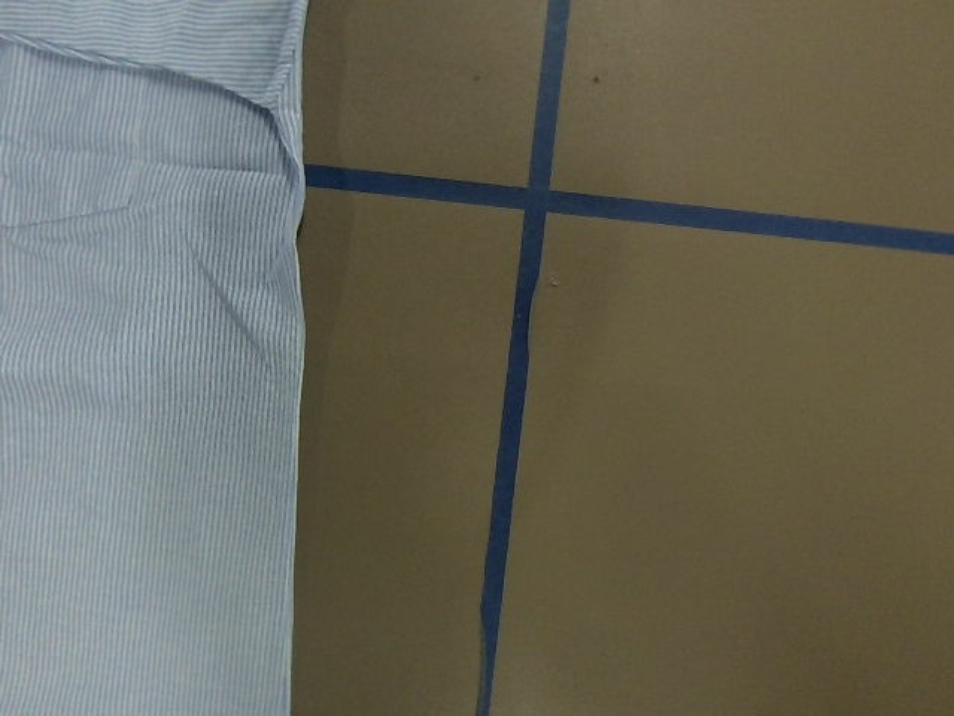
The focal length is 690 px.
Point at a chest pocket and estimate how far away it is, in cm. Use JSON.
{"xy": [54, 185], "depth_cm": 30.6}
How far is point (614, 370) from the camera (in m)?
0.320
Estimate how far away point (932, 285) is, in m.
0.323
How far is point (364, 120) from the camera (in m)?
0.313
